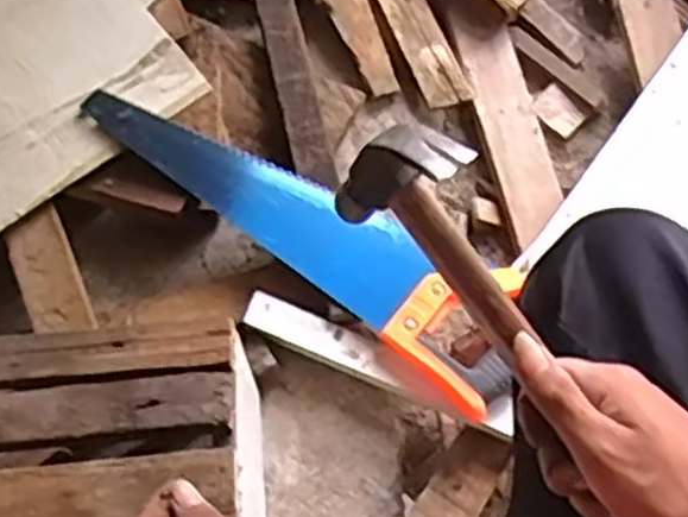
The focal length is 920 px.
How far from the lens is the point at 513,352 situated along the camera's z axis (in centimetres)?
44.6

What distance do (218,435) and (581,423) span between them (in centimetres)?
23.1

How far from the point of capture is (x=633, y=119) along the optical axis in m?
0.819

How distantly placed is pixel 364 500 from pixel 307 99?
1.109ft

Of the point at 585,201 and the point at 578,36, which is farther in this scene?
the point at 578,36

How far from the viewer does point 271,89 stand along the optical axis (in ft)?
2.705

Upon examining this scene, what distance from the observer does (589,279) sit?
528 millimetres

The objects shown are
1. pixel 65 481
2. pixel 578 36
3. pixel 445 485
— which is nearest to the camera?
pixel 65 481

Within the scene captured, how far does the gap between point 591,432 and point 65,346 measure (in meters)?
0.326

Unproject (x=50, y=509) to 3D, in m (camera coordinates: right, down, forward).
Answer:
(-0.168, 0.143, 0.528)

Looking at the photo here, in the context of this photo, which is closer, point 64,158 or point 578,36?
point 64,158

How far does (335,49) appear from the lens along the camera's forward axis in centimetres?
84.7

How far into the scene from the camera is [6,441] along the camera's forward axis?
54.8cm

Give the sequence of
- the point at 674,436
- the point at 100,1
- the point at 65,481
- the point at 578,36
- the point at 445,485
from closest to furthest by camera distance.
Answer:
the point at 674,436 < the point at 65,481 < the point at 445,485 < the point at 100,1 < the point at 578,36

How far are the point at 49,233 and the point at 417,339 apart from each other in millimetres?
306

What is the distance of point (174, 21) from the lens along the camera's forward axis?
81.0 centimetres

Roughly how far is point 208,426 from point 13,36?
417 millimetres

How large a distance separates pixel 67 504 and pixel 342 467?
0.234 meters

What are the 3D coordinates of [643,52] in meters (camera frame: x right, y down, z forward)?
(0.278, -0.191, 0.853)

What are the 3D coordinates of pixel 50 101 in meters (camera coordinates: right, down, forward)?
(-0.239, -0.128, 0.756)

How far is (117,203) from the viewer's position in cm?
75.5

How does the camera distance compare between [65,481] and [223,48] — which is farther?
[223,48]

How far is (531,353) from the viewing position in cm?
43.9
